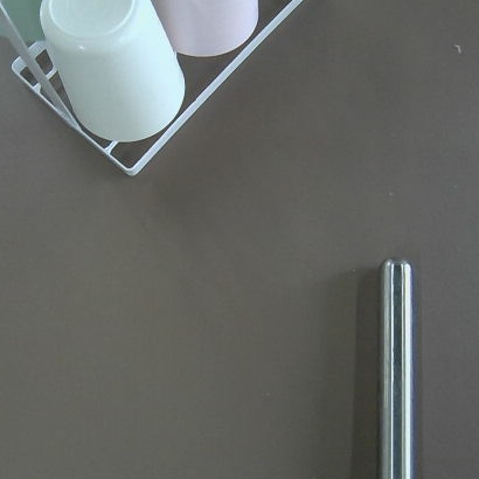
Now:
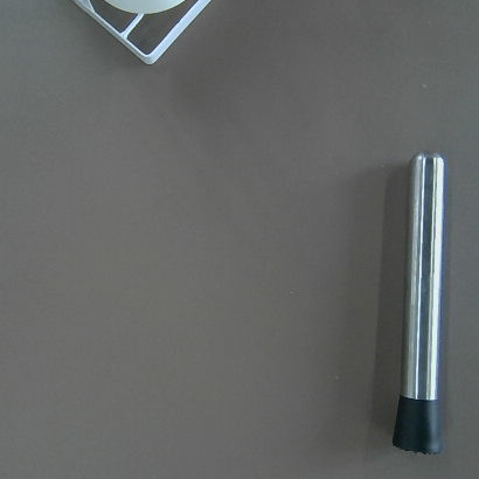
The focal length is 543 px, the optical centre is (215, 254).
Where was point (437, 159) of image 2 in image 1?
[404, 265]
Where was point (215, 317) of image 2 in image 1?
[194, 419]
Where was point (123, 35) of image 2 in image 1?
[106, 150]
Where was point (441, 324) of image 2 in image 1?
[414, 426]
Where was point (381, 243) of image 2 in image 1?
[354, 345]
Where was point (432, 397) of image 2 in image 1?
out of view
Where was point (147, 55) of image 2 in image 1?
[129, 168]
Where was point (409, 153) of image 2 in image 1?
[378, 258]
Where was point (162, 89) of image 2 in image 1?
[144, 198]
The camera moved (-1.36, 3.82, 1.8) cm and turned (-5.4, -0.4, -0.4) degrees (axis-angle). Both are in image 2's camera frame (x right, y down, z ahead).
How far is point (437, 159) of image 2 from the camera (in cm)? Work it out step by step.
Match in image 1: (404, 265)
Lens distortion: small
Without the rotation = (404, 265) rotated by (5.4, 0.4, 0.4) degrees = (409, 215)
Disparity in y = 215 - 159 = 56 px
Pixels from centre = 215 - 254 = -39 px
Depth = (focal length · move down - pixels from centre · move ahead) / disparity = (543 · 3.82 - (-39) · 1.8) / 56 = (2074.26 - (-70.2)) / 56 = 2144.46 / 56 = 38.3 cm
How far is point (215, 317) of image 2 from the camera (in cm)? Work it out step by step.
Match in image 1: (194, 419)
Lens distortion: small
Without the rotation = (194, 419) rotated by (5.4, 0.4, 0.4) degrees = (197, 364)
Disparity in y = 364 - 317 = 47 px
Pixels from centre = 364 - 254 = 110 px
Depth = (focal length · move down - pixels from centre · move ahead) / disparity = (543 · 3.82 - 110 · 1.8) / 47 = (2074.26 - 198) / 47 = 1876.26 / 47 = 39.9 cm
